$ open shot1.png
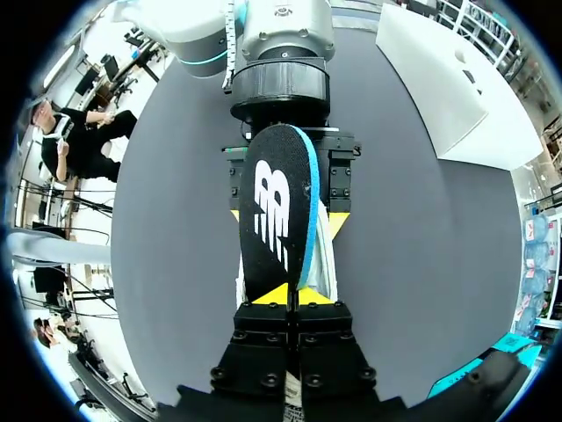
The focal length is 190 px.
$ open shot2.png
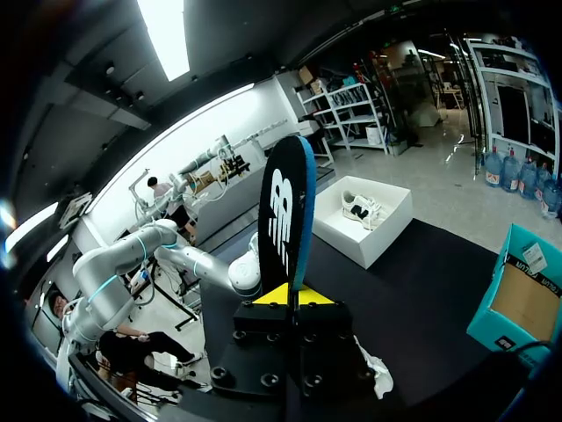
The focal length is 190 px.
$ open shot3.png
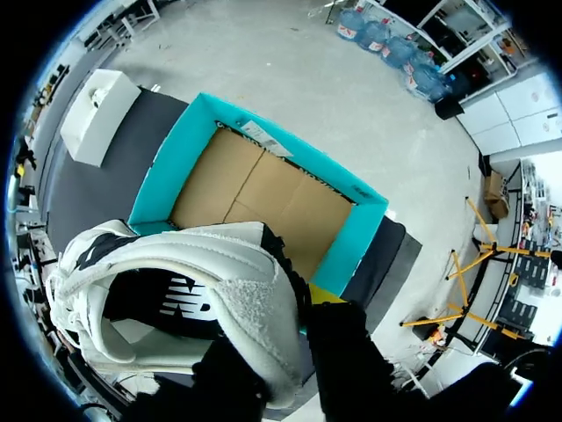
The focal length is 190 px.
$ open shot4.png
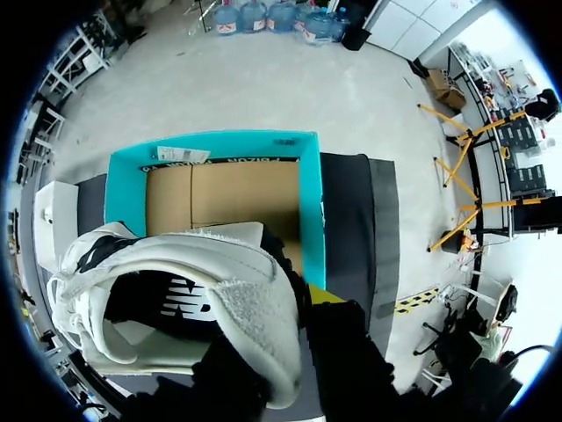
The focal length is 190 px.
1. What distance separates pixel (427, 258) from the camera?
139.0 centimetres.
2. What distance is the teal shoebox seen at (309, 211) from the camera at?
33.2 centimetres.
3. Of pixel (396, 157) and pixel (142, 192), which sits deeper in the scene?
Pixel (396, 157).
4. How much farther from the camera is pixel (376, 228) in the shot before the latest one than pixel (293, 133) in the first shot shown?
20.1 centimetres.
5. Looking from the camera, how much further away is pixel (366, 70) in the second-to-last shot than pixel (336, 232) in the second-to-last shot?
82.7 centimetres.
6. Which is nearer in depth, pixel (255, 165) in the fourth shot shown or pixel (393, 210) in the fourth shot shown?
Pixel (255, 165) in the fourth shot shown.
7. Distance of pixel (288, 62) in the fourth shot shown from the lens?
123.8 centimetres.
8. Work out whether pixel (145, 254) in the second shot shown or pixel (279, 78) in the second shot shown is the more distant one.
Pixel (279, 78) in the second shot shown.
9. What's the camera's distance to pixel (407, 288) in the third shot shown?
133.2 centimetres.
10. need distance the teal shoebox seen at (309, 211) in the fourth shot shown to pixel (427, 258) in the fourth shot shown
167.8 centimetres.
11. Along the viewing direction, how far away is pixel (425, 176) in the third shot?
133.6 centimetres.
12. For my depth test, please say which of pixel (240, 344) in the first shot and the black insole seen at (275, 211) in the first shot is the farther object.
The black insole seen at (275, 211) in the first shot.
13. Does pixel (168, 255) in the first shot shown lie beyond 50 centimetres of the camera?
No.
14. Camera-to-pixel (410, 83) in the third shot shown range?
121.5 centimetres.
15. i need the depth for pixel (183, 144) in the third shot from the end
369.7 centimetres.
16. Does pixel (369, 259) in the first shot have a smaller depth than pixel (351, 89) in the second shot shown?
Yes.
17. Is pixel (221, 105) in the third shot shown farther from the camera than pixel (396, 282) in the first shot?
Yes.
